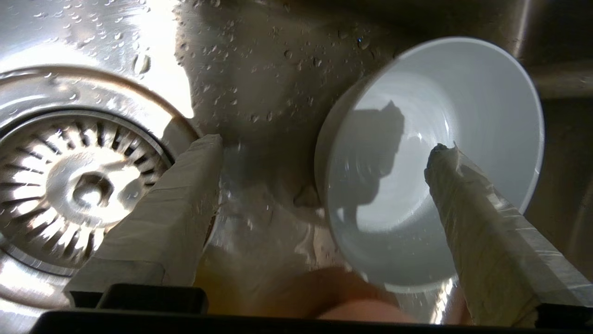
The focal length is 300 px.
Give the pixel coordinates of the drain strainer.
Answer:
(84, 185)

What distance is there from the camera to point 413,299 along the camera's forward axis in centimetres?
21.5

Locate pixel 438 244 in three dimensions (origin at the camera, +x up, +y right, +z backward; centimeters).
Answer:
(-4.5, 8.3, -17.4)

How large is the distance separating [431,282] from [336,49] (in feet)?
0.440

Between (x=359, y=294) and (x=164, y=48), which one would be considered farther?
(x=359, y=294)

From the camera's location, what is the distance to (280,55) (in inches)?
5.97

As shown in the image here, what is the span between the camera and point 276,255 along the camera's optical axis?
6.81 inches

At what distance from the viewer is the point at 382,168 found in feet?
0.570

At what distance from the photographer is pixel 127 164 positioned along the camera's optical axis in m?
0.145

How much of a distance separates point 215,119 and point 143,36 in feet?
0.167

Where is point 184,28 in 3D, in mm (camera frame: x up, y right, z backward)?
(67, -55, -143)

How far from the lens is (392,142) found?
0.177 m

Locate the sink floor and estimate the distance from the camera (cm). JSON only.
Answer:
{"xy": [259, 70], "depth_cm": 15.0}

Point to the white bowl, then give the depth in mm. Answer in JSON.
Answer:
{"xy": [430, 115], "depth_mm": 179}

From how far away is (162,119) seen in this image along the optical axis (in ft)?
0.491

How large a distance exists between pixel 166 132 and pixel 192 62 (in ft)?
0.121

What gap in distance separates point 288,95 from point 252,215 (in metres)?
0.068

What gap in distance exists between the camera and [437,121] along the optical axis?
0.593 feet
